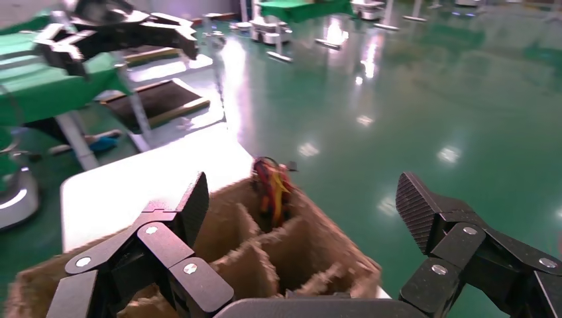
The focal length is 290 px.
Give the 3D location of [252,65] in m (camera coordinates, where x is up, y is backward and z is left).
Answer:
(1.299, -3.887, 0.418)

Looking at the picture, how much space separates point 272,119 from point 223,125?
907 millimetres

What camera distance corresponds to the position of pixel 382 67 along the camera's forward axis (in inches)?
142.56

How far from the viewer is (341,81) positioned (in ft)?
10.920

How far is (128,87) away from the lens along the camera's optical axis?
53.68 inches

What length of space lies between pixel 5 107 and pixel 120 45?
1.162m

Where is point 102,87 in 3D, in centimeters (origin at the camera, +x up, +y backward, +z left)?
(33.0, -125.8, 79.3)

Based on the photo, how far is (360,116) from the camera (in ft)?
8.731

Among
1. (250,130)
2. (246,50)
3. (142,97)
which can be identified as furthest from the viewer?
(246,50)

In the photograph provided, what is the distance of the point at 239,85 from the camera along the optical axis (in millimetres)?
3364

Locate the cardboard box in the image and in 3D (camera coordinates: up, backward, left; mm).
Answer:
(265, 258), at (-130, -393, 24)

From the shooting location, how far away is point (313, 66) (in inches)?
149.00

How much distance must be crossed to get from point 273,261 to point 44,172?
2.328 metres

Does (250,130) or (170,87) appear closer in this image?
(170,87)

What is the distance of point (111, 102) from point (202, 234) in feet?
5.946

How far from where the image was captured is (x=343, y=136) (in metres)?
2.398

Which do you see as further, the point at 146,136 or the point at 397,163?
the point at 397,163

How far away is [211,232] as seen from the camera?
0.499 meters
